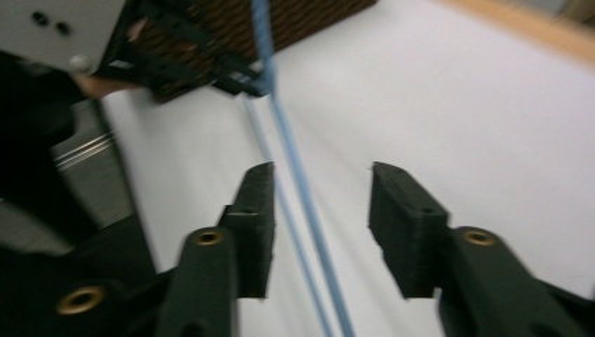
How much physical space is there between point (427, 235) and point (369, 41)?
0.411 metres

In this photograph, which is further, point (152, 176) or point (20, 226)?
point (20, 226)

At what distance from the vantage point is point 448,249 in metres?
0.069

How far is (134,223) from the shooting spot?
1.402ft

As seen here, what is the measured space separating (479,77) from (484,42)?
0.236 ft

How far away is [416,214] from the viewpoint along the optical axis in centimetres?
7.2

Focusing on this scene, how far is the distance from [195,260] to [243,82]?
0.596 feet

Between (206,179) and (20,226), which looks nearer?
(206,179)

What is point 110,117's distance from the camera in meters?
0.409

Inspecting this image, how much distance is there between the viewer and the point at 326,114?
0.356 m

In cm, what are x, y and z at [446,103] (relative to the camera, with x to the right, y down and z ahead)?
(16.8, -7.3, 34.1)

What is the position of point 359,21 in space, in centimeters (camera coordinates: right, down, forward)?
(9.5, -22.1, 45.8)

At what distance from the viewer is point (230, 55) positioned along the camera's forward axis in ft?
0.712

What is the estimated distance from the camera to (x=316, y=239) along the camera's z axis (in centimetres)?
26.7

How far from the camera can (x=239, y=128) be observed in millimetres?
362

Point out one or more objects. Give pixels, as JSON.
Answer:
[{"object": "wire", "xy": [298, 180]}]

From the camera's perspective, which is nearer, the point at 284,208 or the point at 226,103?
the point at 284,208

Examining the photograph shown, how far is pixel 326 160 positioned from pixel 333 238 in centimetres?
8.5
